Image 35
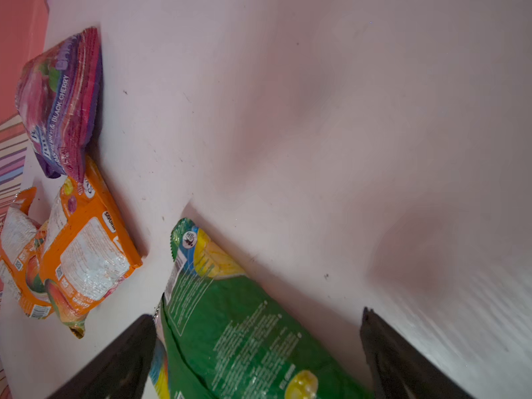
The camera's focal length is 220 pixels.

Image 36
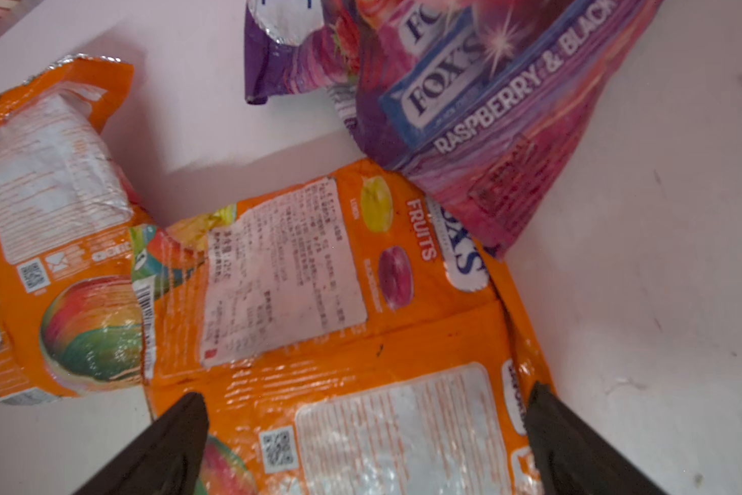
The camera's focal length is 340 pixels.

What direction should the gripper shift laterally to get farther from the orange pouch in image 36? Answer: right
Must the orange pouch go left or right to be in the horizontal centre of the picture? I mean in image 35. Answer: right
